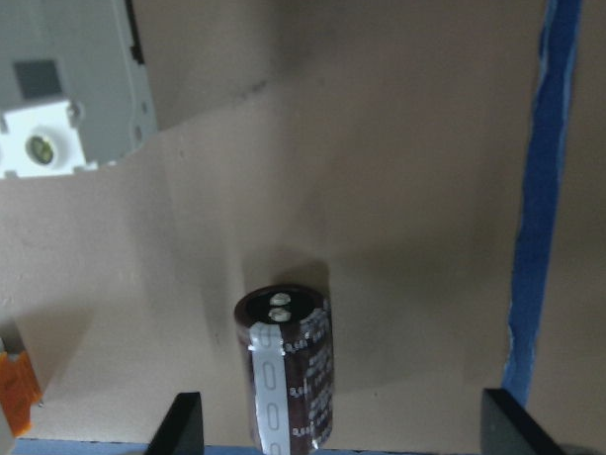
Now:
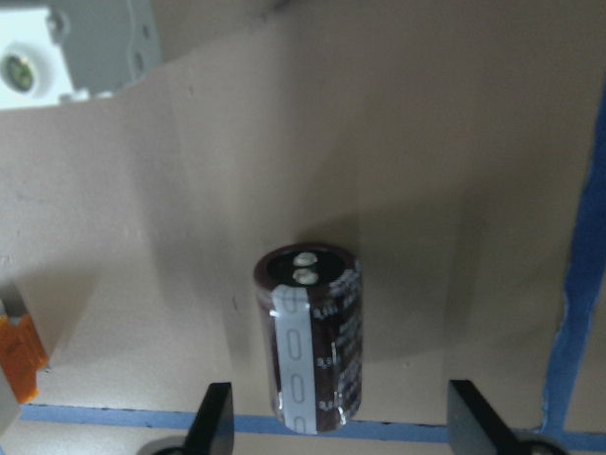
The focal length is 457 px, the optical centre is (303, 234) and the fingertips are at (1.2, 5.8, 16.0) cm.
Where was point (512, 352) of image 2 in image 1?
[468, 382]
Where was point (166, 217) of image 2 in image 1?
[157, 261]
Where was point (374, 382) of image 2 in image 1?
[345, 412]
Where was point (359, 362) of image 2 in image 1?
[329, 392]
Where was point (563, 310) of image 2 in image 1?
[509, 343]
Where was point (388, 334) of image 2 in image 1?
[357, 367]
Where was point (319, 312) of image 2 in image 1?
[291, 346]
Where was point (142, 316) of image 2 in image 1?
[132, 352]
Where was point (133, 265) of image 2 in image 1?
[126, 305]
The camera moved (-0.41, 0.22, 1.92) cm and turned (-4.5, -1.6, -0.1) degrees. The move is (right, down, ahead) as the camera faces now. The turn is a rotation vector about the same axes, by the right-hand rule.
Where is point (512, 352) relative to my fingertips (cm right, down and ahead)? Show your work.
Same point in image 1: (468, 382)
Lens distortion: small
With the camera's turn undone = (468, 382) rotated by (4.5, 1.6, 0.1) degrees = (479, 345)
Shift in x = 479 - 512 = -33 px
Pixels from centre = 479 - 303 = 176 px
Depth = (focal length · move right - pixels from centre · move ahead) / shift = (457 · (-0.41) - 176 · 1.92) / (-33) = (-187.37 - 337.92) / (-33) = -525.29 / (-33) = 15.9 cm
Right of the camera = (x - centre x) · depth / focal length = (512 - 303) · 15.9 / 457 = 7.3 cm
Down from the camera = (y - centre y) · depth / focal length = (352 - 234) · 15.9 / 457 = 4.1 cm
From the fingertips = (right, down, depth) - fingertips = (7.3, 4.1, 15.9) - (1.2, 5.8, 16.0) = (6.1, -1.7, -0.1) cm
Between the fingers? no
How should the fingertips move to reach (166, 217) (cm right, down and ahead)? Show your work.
Same point in image 1: (157, 261)
Lens distortion: small
With the camera's turn undone = (157, 261) rotated by (4.5, 1.6, 0.1) degrees = (171, 225)
Shift in y = 225 - 217 = 8 px, too small to triangulate
Estimated depth ≈ 14.4 cm
Right of the camera = (x - centre x) · depth / focal length = (166 - 303) · 14.4 / 457 = -4.3 cm
Down from the camera = (y - centre y) · depth / focal length = (217 - 234) · 14.4 / 457 = -0.5 cm
From the fingertips = (right, down, depth) - fingertips = (-4.3, -0.5, 14.4) - (1.2, 5.8, 16.0) = (-5.5, -6.3, -1.6) cm
Between the fingers? no
